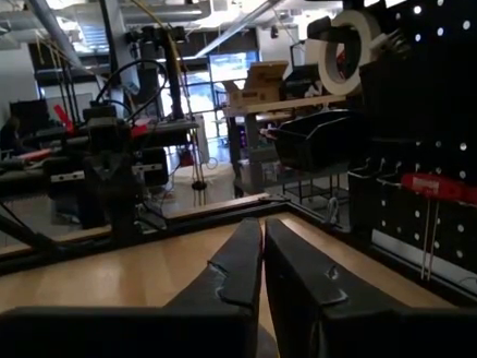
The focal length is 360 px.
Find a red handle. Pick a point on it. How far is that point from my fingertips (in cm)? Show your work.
Where the fingertips would meet: at (263, 233), depth: about 10.9 cm
Red handle: at (436, 187), depth: about 39.5 cm
Ahead = object depth - fingertip depth = 39.5 - 10.9 = 28.6 cm
Right of the fingertips: about 22.1 cm
Down from the fingertips: about -0.3 cm
Distance = sqrt(ahead^2 + right^2 + down^2) = sqrt(28.6^2 + 22.1^2 + (-0.3)^2) = 36.1 cm
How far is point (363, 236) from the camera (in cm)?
58.9
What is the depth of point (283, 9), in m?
5.541
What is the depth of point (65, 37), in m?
5.213
